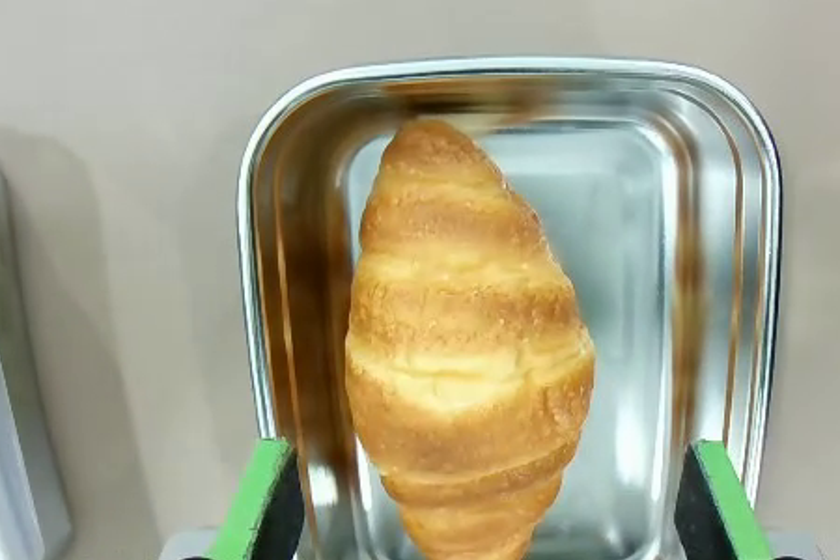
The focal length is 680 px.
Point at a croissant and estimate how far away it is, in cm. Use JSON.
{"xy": [465, 346], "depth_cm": 16.2}
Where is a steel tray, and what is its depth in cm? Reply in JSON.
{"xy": [728, 180], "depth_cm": 16.8}
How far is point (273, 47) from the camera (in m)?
0.20
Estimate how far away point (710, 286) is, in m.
0.18
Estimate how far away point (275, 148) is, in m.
0.15
